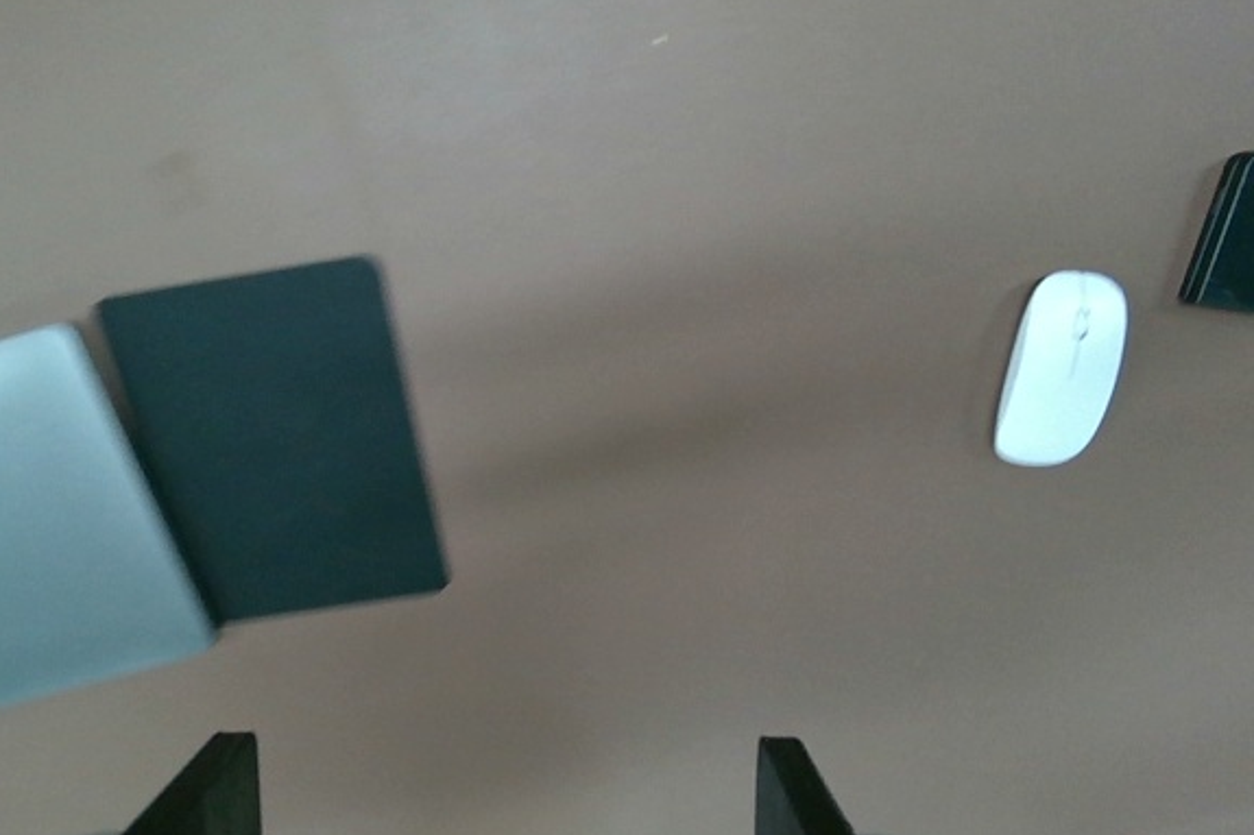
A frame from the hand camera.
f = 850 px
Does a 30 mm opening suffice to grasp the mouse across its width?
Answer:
no
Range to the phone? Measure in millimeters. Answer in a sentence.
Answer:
The estimated depth of the phone from the camera is 461 mm.
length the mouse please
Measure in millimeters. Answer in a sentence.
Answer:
Measured end to end, the mouse is approximately 116 mm.
